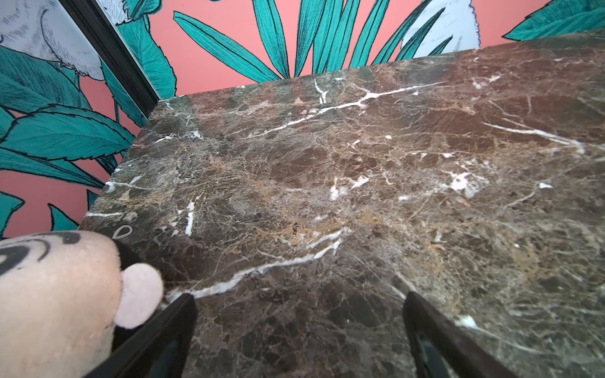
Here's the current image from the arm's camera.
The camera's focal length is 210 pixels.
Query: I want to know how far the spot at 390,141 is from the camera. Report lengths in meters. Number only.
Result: 0.244
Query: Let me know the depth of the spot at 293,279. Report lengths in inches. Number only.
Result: 6.6
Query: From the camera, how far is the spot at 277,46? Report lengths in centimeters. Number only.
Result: 36.7
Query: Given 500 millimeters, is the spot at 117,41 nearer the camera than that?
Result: Yes
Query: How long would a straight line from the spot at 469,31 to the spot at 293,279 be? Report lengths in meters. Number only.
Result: 0.473
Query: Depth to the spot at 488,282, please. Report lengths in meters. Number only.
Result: 0.148
